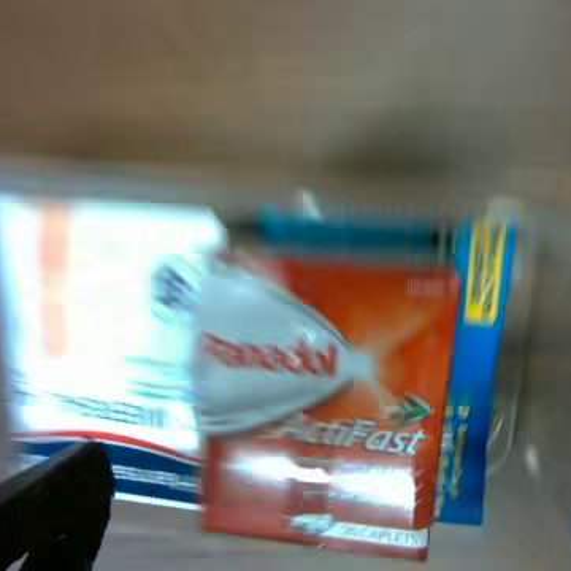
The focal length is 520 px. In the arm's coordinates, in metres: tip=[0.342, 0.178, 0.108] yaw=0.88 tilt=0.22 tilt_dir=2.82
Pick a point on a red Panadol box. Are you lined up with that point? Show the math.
Red Panadol box: pixel (321, 403)
Where the gripper would land: (363, 376)
Gap right in the image ≈ -0.011 m
Gap up in the image ≈ -0.008 m
Image right, in the arm's axes = (cos(yaw), sin(yaw)) = (cos(0.88), sin(0.88)) = (0.637, 0.771)
Image up, in the arm's axes = (-sin(yaw), cos(yaw)) = (-0.771, 0.637)
Move = gap right · image right + gap up · image up = -0.011 · (0.637, 0.771) + (-0.008) · (-0.771, 0.637) = (-0.001, -0.014) m
Target = tip + move = (0.342, 0.178) + (-0.001, -0.014) = (0.341, 0.164) m
Distance to move = √((-0.001)² + (-0.014)²) = 0.014 m
Lined up (within 0.02 m)? 0.014 < 0.02, so yes
